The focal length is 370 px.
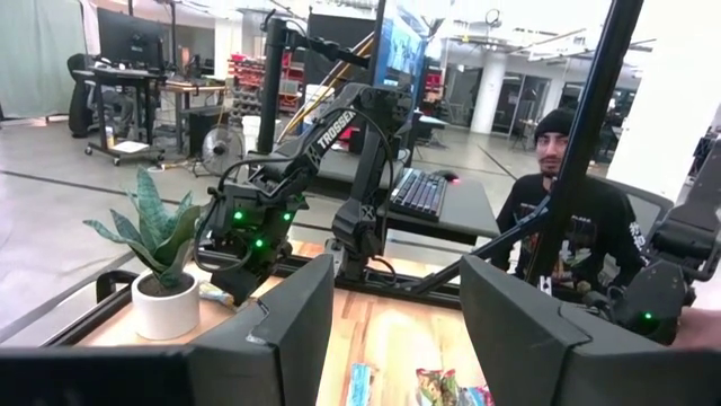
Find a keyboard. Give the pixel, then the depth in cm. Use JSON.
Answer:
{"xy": [419, 194], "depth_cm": 115.6}

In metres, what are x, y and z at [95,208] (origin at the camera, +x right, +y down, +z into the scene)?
(-2.102, 0.014, 2.827)

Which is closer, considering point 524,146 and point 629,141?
point 629,141

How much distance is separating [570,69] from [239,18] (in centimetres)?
427.7

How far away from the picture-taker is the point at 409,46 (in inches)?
47.70

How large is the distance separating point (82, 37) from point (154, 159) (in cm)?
222.7

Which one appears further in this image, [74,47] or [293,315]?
[74,47]

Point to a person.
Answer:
(603, 226)

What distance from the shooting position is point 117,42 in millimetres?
3491

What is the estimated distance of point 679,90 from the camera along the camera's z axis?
3077mm

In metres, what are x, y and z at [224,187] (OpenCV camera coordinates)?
(-0.197, -0.026, 0.516)

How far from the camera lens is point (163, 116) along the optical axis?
462.0 cm

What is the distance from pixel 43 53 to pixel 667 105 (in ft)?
22.08

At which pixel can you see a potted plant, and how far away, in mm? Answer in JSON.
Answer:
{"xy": [163, 265], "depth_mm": 531}

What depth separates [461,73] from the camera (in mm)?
4832

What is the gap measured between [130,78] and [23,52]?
1777 millimetres

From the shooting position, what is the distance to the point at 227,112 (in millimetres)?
4448

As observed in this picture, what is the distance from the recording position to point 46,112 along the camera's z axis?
457.7 cm

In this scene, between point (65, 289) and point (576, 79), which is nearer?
point (65, 289)

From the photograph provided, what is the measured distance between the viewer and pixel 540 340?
0.214 ft
